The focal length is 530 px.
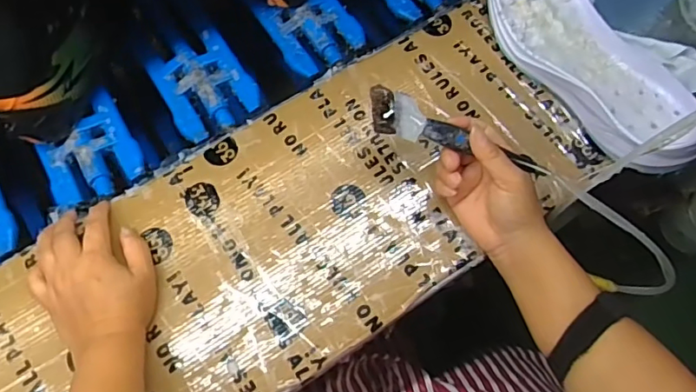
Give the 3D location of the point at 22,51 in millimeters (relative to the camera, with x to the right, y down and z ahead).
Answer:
(-305, -135, 491)

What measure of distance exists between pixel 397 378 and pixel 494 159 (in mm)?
358

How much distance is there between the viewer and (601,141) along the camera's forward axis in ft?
1.621

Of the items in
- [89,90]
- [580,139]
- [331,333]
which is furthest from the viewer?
[89,90]

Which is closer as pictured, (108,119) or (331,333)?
(331,333)

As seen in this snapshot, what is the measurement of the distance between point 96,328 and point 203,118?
0.795 ft

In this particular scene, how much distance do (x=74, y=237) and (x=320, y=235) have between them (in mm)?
214

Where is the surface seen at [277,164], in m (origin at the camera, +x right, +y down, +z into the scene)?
(-0.068, -0.031, 0.509)

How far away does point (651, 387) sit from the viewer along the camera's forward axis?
0.394m

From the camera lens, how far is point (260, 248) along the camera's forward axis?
1.591ft

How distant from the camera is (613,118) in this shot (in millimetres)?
473

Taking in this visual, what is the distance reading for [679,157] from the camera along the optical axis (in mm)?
455

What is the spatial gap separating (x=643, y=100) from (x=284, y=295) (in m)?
0.386

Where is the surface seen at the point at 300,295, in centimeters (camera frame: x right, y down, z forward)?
(-4.1, 8.6, 47.2)

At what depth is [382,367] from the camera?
0.660 meters

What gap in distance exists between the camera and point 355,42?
59.3 centimetres

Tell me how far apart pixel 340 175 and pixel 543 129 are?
207mm

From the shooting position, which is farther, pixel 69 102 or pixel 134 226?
pixel 69 102

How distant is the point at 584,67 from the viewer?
51.2 centimetres

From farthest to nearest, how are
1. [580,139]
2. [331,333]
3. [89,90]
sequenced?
[89,90] → [580,139] → [331,333]

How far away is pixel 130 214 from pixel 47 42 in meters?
0.188

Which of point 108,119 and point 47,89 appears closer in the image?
point 47,89

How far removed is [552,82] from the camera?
0.508 metres
